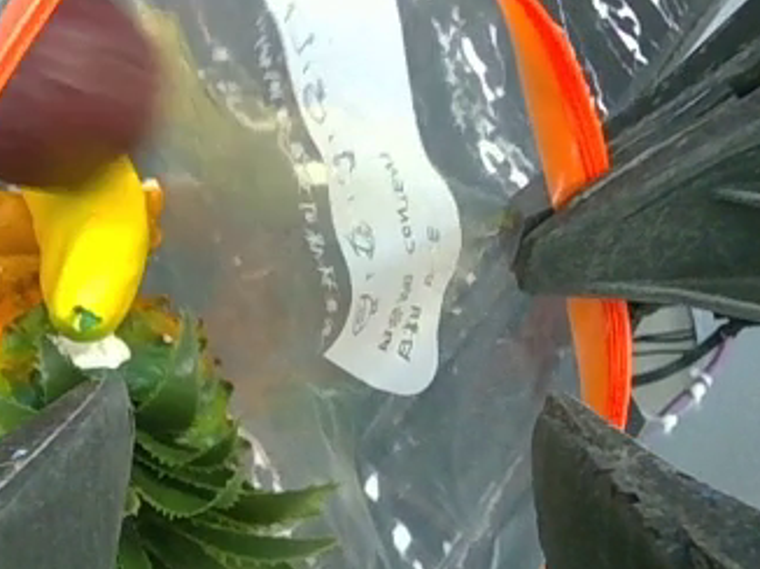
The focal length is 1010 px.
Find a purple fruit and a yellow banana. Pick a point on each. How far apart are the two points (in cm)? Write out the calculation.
Purple fruit: at (68, 80), depth ≈ 23.9 cm
Yellow banana: at (96, 243), depth ≈ 25.5 cm
Difference across the image ≈ 3.8 cm
Depth difference = 25.5 - 23.9 = 1.6 cm
Total distance = √(difference across the image² + depth difference²) = √(3.8² + 1.6²) = 4.1 cm
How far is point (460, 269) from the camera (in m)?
0.20
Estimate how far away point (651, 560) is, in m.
0.09
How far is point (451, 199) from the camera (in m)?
0.19
